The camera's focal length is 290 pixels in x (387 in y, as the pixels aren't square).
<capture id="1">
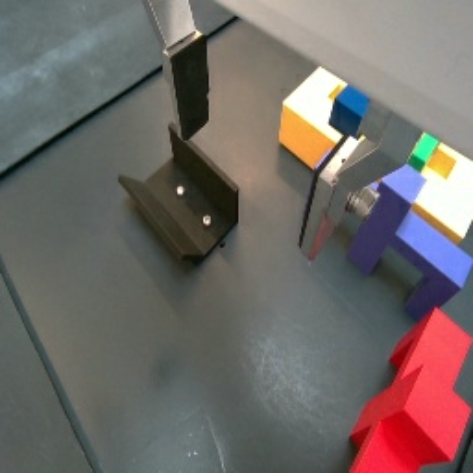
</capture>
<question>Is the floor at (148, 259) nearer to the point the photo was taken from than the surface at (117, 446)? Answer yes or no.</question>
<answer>no</answer>
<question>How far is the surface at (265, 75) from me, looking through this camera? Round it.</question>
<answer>Its depth is about 0.49 m.</answer>
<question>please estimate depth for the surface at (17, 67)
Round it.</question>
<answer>Approximately 0.39 m.</answer>
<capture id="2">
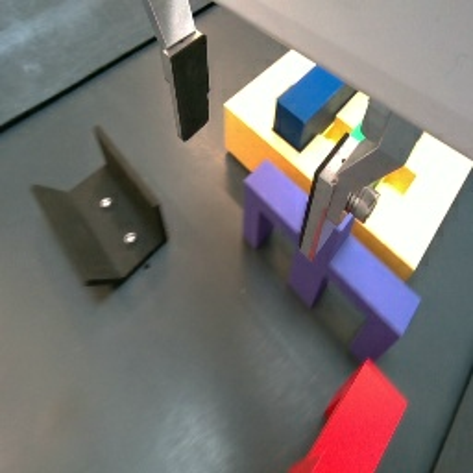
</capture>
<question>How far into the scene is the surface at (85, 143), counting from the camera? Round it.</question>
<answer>The depth is 0.38 m.</answer>
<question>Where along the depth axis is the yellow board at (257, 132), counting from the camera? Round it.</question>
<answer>Roughly 0.31 m from the viewpoint.</answer>
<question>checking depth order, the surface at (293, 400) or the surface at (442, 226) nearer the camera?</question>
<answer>The surface at (293, 400) is nearer the lens.</answer>
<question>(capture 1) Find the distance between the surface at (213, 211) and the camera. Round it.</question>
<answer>I'd say 0.36 m.</answer>
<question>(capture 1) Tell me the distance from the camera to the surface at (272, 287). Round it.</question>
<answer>The camera is 0.32 m from the surface at (272, 287).</answer>
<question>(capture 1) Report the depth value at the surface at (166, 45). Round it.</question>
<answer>Maybe 0.14 m.</answer>
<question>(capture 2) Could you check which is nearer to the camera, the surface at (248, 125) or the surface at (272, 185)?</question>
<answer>The surface at (272, 185) is closest.</answer>
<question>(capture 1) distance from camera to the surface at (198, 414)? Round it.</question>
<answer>Looks like 0.26 m.</answer>
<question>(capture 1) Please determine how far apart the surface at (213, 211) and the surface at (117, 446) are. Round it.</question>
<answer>Roughly 0.21 m.</answer>
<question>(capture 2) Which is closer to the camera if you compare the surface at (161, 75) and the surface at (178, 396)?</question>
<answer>The surface at (178, 396) is the nearer one.</answer>
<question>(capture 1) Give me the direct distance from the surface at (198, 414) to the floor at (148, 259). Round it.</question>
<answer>That's roughly 0.14 m.</answer>
